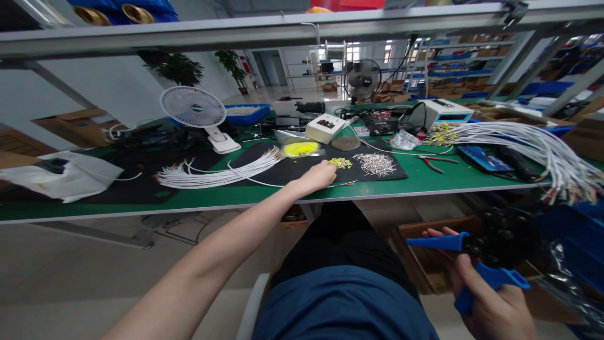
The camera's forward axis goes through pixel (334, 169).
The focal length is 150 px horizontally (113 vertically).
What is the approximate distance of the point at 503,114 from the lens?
0.590m

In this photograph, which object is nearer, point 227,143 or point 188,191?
point 188,191

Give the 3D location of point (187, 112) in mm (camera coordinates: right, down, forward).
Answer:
(-498, -258, 502)

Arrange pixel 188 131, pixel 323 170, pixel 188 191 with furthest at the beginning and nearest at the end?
1. pixel 188 131
2. pixel 188 191
3. pixel 323 170

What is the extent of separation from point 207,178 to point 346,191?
439 millimetres

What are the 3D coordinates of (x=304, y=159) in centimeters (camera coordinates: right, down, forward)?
(-11.1, -5.2, 56.0)

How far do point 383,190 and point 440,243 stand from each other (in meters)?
0.198

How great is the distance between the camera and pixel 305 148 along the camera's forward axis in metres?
0.616

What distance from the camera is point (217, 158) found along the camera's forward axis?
617 millimetres

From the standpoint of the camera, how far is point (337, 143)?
619 mm

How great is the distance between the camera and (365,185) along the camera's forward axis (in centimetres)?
42.8

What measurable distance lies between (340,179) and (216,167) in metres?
0.484

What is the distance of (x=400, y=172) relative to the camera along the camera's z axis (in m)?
0.468

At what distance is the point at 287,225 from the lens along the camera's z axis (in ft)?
3.426

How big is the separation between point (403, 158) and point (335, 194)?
12.32 inches

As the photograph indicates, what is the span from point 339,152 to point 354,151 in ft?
0.194

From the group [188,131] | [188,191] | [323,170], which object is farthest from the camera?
[188,131]

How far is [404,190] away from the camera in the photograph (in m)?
0.409

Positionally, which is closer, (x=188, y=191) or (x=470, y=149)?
(x=188, y=191)

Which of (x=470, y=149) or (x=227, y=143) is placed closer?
(x=470, y=149)

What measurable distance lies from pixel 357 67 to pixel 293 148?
4.404 feet

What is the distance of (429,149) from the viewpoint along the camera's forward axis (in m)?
0.578

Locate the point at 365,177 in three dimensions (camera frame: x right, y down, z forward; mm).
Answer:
(96, 31, 454)
